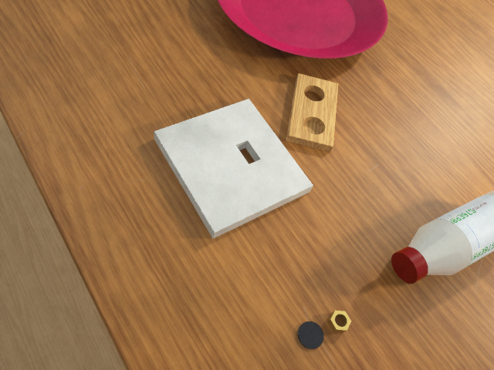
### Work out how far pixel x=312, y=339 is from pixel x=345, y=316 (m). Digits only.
0.035

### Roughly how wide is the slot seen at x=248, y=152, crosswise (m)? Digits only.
0.014

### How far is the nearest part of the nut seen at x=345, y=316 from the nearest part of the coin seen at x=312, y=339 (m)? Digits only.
0.009

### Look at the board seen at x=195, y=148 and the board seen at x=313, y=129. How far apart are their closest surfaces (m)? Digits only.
0.014

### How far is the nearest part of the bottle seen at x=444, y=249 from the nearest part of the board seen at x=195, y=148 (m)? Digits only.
0.099

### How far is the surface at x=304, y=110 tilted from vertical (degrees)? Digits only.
90

